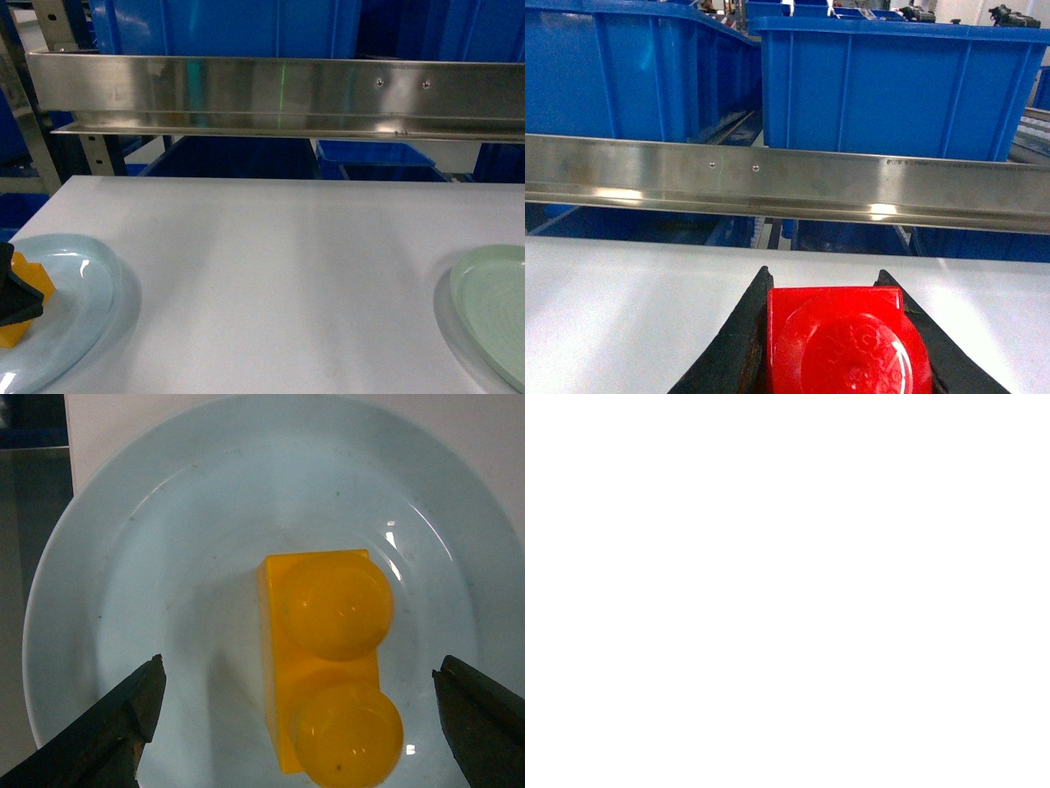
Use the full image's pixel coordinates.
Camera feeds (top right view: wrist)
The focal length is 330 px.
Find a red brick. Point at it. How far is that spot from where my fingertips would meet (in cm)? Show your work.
Where the fingertips would meet: pixel (822, 278), depth: about 10.1 cm
Red brick: pixel (844, 337), depth: about 6.4 cm
Forward = object depth - fingertip depth = 6.4 - 10.1 = -3.7 cm
Right of the fingertips: about 0.1 cm
Down from the fingertips: about 0.3 cm
Straight-line distance = sqrt(forward^2 + right^2 + down^2) = sqrt((-3.7)^2 + 0.1^2 + 0.3^2) = 3.7 cm
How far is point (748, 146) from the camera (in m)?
0.432
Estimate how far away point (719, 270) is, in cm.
48.2
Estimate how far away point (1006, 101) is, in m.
0.395
